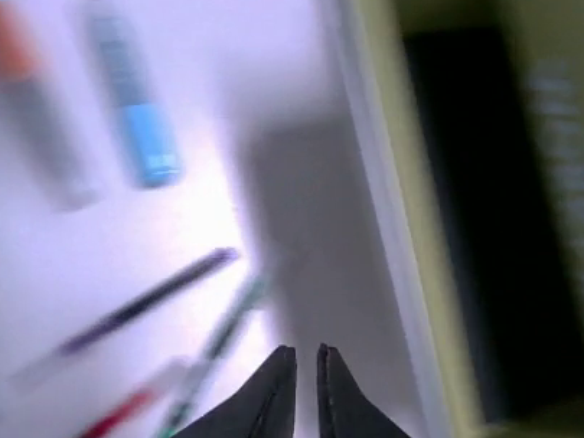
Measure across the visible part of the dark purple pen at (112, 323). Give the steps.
Physical size ≈ 14.4 cm
Endpoints: (17, 384), (229, 249)
Size in pixels = sqrt((229 - 17)^2 + (384 - 249)^2) = 251 px
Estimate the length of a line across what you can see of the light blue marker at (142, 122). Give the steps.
Physical size ≈ 11.1 cm
Endpoints: (105, 10), (163, 184)
Size in pixels = sqrt((163 - 105)^2 + (184 - 10)^2) = 183 px
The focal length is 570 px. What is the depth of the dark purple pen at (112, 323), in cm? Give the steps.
Depth = focal length * physical size / size in pixels = 570 * 14.4 / 251 = 32.7 cm
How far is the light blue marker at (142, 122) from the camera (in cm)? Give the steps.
Depth = focal length * physical size / size in pixels = 570 * 11.1 / 183 = 34.6 cm
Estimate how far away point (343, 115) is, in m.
0.392
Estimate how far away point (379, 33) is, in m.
0.240
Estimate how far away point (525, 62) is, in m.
0.249
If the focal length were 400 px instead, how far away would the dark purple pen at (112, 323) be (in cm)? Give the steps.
Depth = focal length * physical size / size in pixels = 400 * 14.4 / 251 = 22.9 cm
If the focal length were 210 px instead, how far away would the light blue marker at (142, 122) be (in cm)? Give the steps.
Depth = focal length * physical size / size in pixels = 210 * 11.1 / 183 = 12.7 cm
